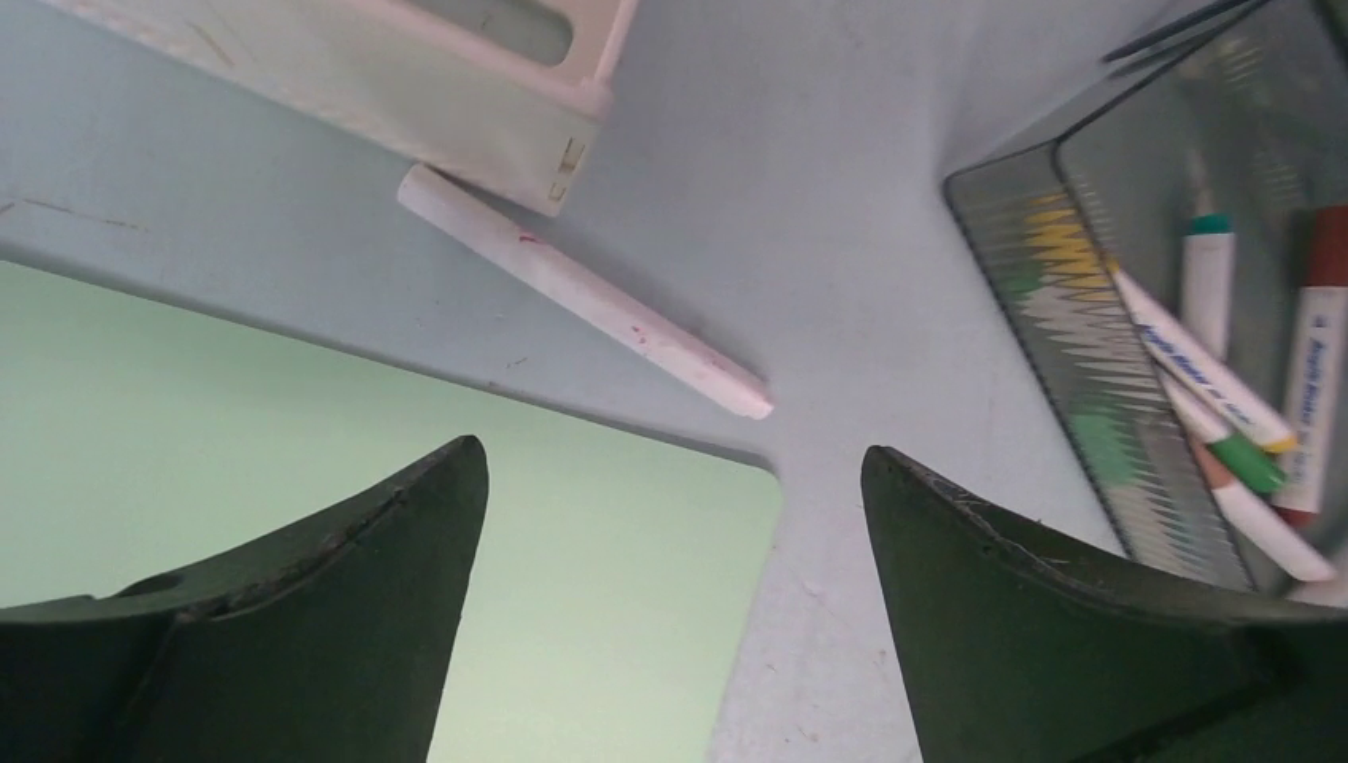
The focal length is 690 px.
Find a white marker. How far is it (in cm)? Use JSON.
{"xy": [433, 197], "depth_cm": 18.8}
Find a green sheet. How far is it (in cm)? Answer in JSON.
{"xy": [166, 404], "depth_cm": 17.7}
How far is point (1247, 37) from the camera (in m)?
0.213
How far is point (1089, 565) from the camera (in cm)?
8.3
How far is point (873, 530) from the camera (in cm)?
14.3
